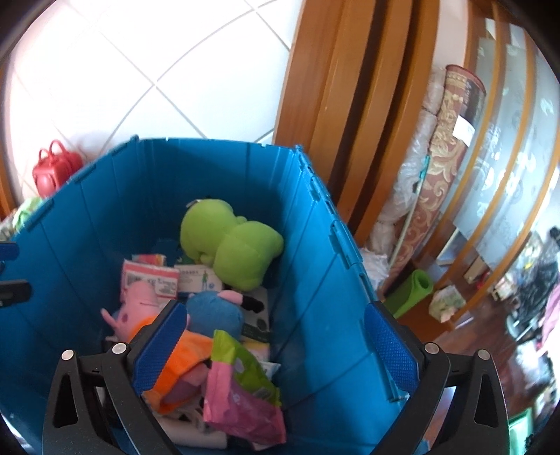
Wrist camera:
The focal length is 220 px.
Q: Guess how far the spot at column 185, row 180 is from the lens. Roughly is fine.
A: 47 centimeters
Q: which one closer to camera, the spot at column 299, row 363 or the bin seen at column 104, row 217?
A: the spot at column 299, row 363
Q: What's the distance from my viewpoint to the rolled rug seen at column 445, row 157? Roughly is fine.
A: 63 centimeters
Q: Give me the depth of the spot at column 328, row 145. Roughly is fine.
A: 61 centimeters
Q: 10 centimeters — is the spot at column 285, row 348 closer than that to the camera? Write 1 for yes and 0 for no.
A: 0
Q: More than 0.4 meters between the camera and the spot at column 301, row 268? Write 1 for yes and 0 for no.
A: 0
